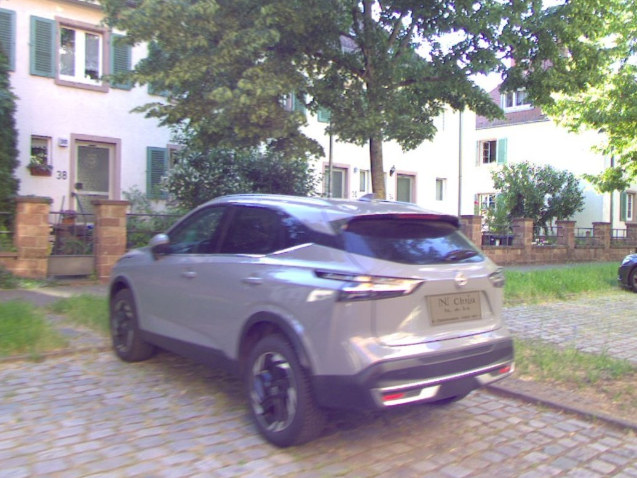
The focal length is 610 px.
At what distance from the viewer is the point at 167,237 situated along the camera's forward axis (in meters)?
5.43

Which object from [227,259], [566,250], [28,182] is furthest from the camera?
[566,250]

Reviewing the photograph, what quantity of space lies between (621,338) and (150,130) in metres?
12.6

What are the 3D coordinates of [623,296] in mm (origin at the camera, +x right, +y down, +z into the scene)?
(6110, 1116, 12217)

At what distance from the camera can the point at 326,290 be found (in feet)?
12.1

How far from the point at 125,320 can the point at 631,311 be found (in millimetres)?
8340

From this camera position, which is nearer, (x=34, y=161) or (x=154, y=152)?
(x=34, y=161)

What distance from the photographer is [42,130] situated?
14.6m

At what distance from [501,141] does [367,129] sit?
917 inches

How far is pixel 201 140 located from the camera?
9873 mm

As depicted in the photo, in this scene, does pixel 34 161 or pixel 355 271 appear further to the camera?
pixel 34 161

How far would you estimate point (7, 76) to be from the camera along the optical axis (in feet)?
38.0

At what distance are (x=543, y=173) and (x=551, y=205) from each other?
165 cm

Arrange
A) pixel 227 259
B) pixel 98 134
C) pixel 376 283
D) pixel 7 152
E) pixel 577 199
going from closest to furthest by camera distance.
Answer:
pixel 376 283
pixel 227 259
pixel 7 152
pixel 98 134
pixel 577 199

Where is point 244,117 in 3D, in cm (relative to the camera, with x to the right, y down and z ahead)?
(-104, -166, 860)

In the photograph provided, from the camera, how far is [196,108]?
31.4 ft

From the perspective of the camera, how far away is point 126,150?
1592 centimetres

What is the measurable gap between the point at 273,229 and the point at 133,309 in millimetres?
2193

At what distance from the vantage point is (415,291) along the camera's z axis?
3702 millimetres

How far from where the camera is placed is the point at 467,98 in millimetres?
12984

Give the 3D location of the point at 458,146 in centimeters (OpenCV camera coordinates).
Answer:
(572, -362, 2470)

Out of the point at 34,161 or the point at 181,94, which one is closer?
the point at 181,94

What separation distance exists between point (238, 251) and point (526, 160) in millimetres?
28651
